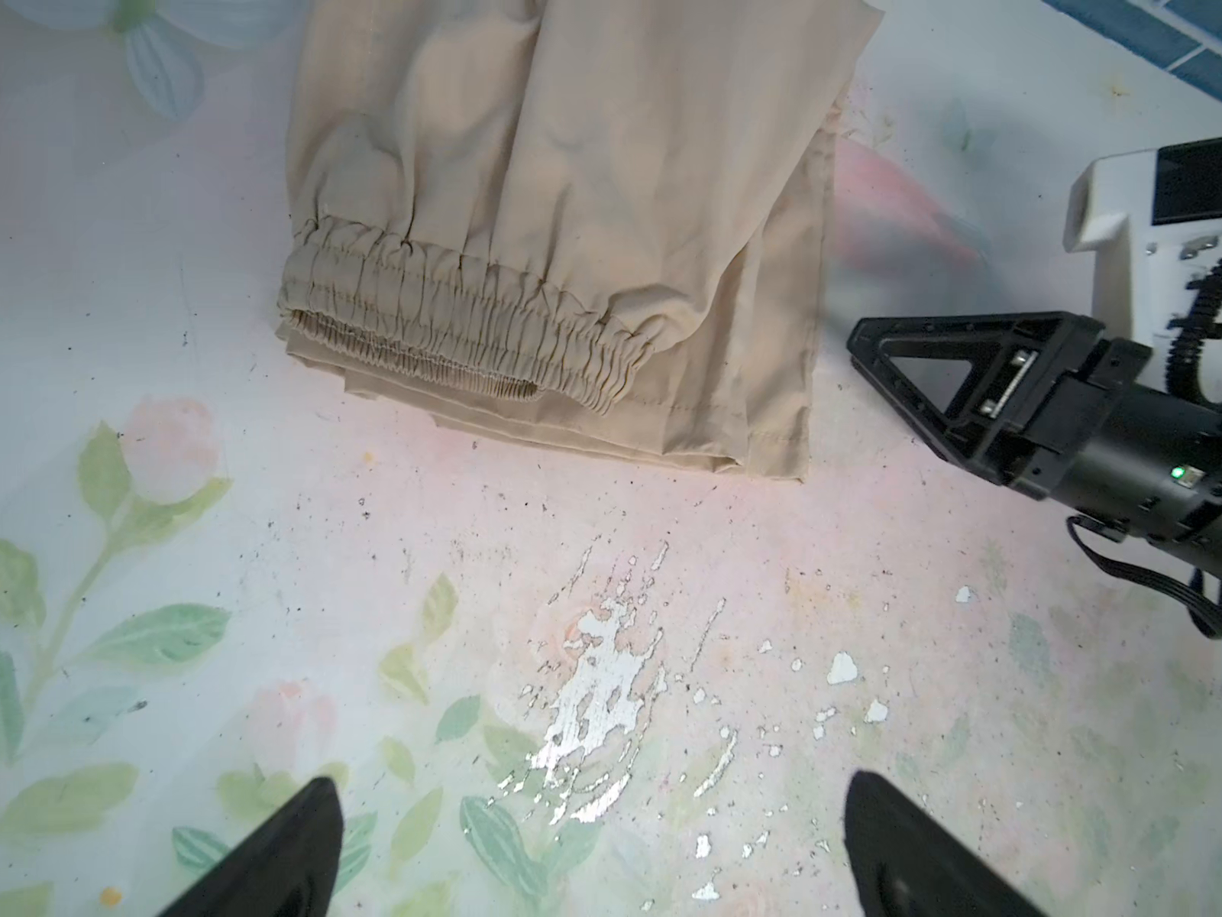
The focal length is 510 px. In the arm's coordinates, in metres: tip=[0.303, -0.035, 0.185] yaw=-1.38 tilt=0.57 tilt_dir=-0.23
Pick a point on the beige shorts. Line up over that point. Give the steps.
Beige shorts: at (561, 166)
Spot straight below the gripper: (498, 620)
Gap right in the image ≈ 0.016 m
Gap up in the image ≈ 0.173 m
Image right, in the arm's axes = (cos(yaw), sin(yaw)) = (cos(-1.38), sin(-1.38)) = (0.190, -0.982)
Image up, in the arm's axes = (-sin(yaw), cos(yaw)) = (0.982, 0.190)
Move = gap right × image right + gap up × image up = 0.016 × (0.190, -0.982) + 0.173 × (0.982, 0.190) = (0.173, 0.017) m
Goal = tip + move = (0.303, -0.035) + (0.173, 0.017) = (0.476, -0.018) m
Length of the move = √(0.173² + 0.017²) = 0.174 m
Lined up before the move (within 0.02 m)? 0.174 ≥ 0.02, so no
